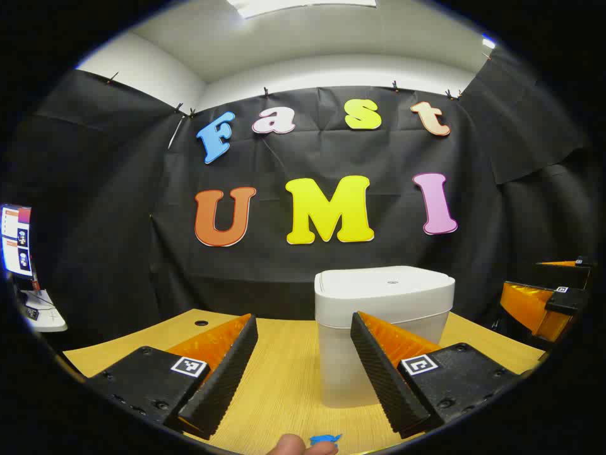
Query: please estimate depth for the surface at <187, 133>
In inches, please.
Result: 33.8
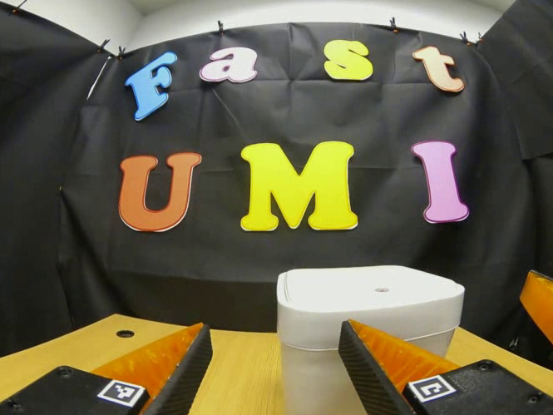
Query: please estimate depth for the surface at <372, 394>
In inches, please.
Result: 3.1
